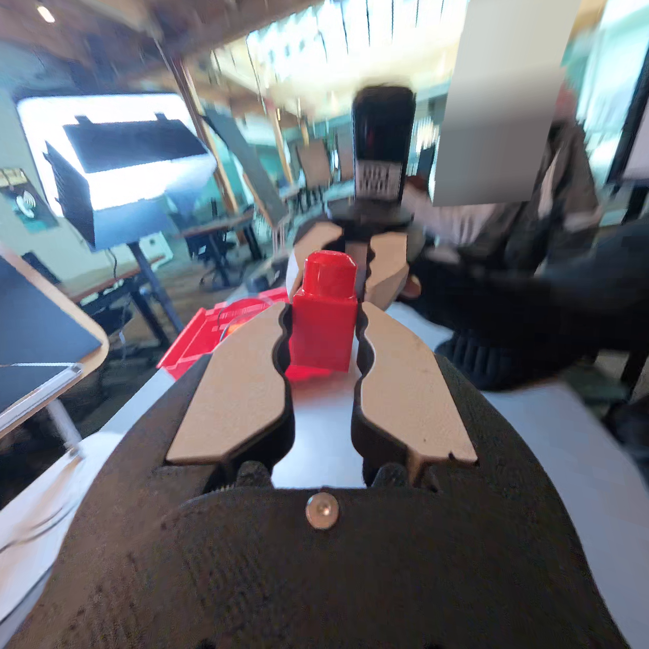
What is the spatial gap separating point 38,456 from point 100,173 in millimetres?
2014

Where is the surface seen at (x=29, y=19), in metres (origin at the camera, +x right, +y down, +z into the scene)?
(-3.708, -3.831, 3.424)

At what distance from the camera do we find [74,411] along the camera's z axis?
1.853 meters

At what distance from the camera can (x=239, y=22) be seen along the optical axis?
12.697 ft

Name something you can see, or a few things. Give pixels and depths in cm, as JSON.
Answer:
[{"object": "red block", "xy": [323, 326], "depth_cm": 13.4}, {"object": "pale table", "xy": [547, 442], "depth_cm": 30.4}]

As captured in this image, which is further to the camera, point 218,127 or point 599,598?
point 218,127

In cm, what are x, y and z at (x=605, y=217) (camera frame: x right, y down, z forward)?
(234.5, -89.4, 226.9)

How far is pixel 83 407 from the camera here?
1878 mm

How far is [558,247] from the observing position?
861 millimetres

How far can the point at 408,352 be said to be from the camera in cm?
9.4

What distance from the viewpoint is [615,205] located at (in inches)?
95.43

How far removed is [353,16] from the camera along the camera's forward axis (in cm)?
438.4

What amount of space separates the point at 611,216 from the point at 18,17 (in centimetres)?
688.9

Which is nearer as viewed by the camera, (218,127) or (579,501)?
(579,501)

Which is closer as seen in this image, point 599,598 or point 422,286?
point 599,598

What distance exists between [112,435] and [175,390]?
0.539 meters

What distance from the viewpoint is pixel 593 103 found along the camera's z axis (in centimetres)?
402.3

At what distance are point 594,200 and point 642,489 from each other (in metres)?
0.858
